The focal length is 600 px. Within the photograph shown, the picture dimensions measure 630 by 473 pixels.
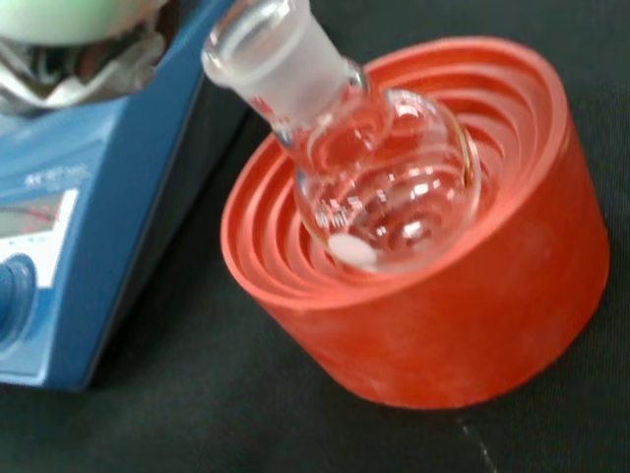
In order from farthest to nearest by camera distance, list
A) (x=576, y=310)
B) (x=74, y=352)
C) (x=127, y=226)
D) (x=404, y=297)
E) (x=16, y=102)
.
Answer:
(x=16, y=102)
(x=127, y=226)
(x=74, y=352)
(x=576, y=310)
(x=404, y=297)

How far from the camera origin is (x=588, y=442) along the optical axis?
129 mm

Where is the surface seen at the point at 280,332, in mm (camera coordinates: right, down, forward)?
(-12, 32, 198)

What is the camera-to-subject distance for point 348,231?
0.488 feet

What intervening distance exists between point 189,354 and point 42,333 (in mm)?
51

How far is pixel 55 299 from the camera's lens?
0.696 ft

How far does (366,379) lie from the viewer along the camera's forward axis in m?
0.152

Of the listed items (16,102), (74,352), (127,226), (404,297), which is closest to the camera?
(404,297)

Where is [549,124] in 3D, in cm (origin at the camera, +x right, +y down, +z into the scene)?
(5.2, -2.5, 13.6)

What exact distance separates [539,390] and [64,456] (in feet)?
0.524

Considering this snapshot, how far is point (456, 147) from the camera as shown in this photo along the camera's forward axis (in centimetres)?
15.0

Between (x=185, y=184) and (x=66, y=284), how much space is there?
73 millimetres

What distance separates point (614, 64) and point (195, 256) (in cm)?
17.2

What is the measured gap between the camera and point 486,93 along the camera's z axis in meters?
0.162

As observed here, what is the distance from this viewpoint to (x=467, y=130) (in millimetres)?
167

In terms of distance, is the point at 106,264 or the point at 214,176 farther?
the point at 214,176

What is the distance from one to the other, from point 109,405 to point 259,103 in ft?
0.451

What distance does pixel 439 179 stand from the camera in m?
0.148

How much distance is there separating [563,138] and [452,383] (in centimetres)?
6.1

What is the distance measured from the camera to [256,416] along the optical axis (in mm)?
179

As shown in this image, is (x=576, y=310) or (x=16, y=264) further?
(x=16, y=264)

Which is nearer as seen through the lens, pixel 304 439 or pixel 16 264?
pixel 304 439

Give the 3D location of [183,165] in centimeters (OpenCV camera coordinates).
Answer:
(-5.8, -3.1, 26.2)
